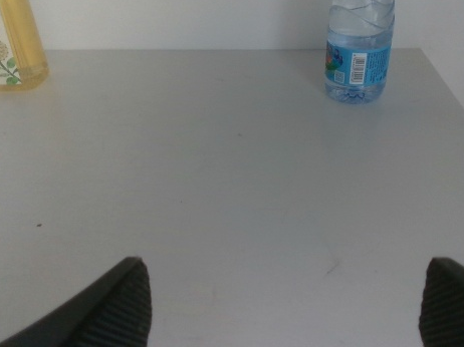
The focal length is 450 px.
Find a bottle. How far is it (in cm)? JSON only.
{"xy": [361, 12], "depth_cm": 42.6}
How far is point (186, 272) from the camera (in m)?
0.303
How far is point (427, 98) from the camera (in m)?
0.508
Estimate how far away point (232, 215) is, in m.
0.349
